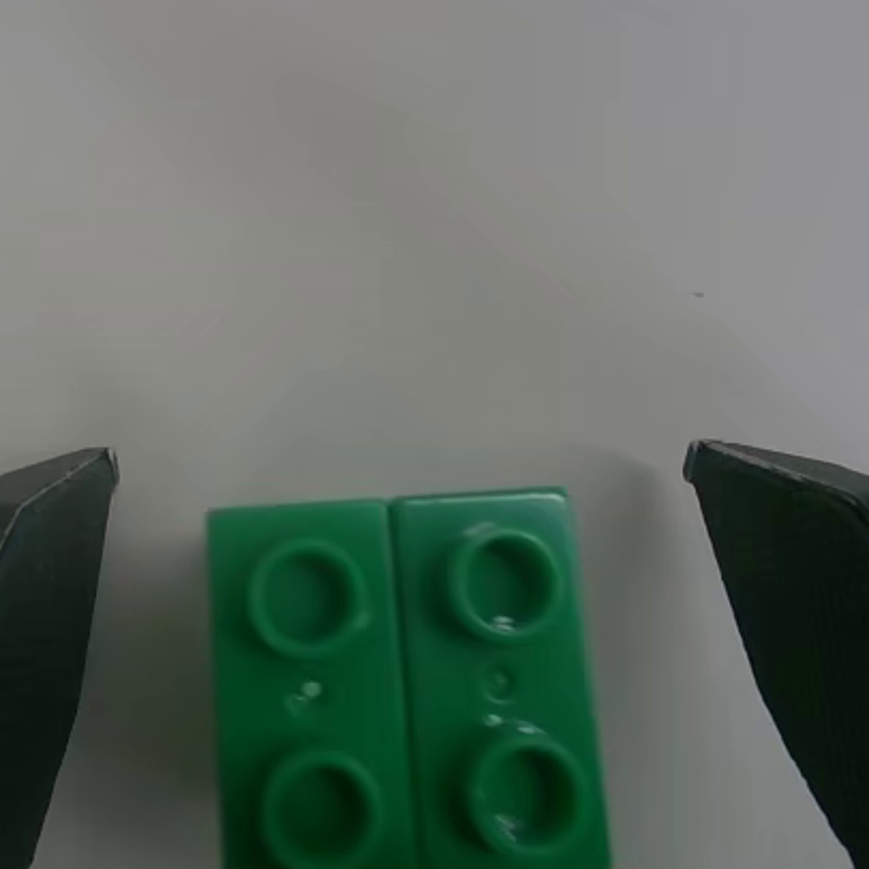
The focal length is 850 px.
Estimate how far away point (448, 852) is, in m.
0.07
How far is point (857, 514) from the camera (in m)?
0.07
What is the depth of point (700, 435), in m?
0.11
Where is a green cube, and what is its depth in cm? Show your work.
Pixel: (317, 814)
Edges: (218, 710), (402, 699)
Size in pixels = √((402 - 218)² + (710 - 699)²) = 184 px
Real size ≈ 1.7 cm
Depth = focal length · real size / size in pixels = 850 · 1.7 / 184 = 7.9 cm
